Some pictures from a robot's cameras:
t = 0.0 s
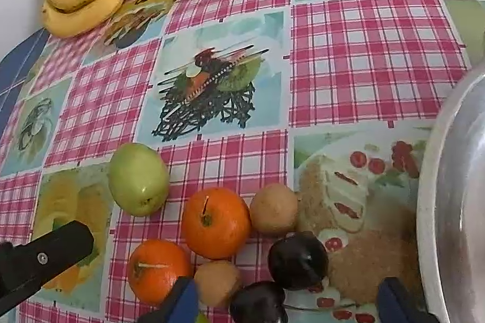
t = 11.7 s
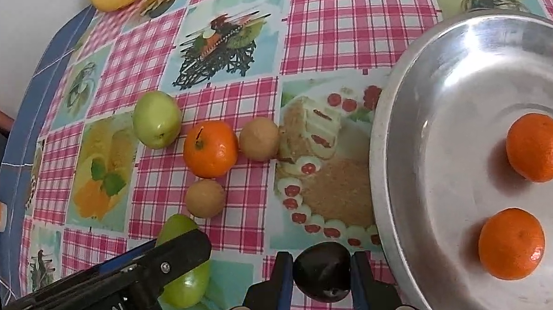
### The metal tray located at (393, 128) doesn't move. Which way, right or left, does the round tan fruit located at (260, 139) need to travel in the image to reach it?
right

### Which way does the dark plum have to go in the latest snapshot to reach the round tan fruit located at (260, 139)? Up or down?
up

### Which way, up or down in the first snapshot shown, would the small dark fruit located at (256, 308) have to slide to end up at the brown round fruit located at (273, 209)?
up

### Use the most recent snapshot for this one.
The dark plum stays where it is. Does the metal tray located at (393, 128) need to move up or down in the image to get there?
down

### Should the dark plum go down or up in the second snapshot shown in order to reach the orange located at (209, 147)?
up

